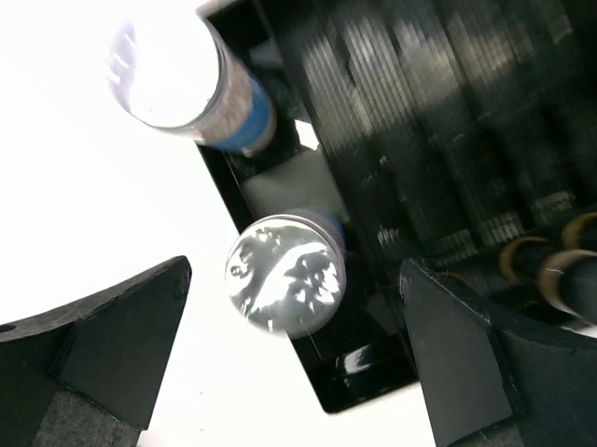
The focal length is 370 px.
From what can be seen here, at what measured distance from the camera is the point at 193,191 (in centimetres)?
33.7

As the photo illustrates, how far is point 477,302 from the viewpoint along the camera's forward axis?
97 millimetres

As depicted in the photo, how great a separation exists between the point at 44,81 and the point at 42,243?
15.6cm

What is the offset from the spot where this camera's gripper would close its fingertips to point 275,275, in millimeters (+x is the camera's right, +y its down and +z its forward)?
(-10, 9, 36)

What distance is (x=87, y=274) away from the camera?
358 mm

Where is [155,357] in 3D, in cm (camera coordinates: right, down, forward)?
(-4.9, 4.4, 11.9)

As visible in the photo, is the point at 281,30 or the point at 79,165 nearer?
the point at 281,30

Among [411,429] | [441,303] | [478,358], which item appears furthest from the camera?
[411,429]

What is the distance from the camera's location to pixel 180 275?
14.1cm

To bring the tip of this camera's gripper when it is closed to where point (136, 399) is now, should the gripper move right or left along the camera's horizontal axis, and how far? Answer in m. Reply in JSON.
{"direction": "left", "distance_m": 0.044}

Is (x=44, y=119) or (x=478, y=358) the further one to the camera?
(x=44, y=119)

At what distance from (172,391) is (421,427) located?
9.47 inches

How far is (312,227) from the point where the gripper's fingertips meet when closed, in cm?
4.1

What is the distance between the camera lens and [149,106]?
17.8 centimetres

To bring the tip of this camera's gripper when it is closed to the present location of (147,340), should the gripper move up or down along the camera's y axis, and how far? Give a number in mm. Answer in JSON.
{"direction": "down", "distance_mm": 18}

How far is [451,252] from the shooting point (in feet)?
1.012

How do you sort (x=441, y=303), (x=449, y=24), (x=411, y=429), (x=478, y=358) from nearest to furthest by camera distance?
(x=478, y=358), (x=441, y=303), (x=449, y=24), (x=411, y=429)

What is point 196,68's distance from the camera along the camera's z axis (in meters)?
0.174

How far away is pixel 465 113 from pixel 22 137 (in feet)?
1.341

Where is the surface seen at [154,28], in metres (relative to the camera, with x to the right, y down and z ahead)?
(-0.073, -0.093, 0.175)

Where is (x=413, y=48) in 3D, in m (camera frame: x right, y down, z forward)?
(0.087, -0.140, 0.295)

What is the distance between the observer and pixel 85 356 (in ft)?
0.268

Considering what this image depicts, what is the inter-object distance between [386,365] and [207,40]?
0.919 ft

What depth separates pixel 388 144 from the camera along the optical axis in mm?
306

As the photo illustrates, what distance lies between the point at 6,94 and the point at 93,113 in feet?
0.303

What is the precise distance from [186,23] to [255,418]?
337mm

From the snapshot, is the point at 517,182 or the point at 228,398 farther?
the point at 228,398
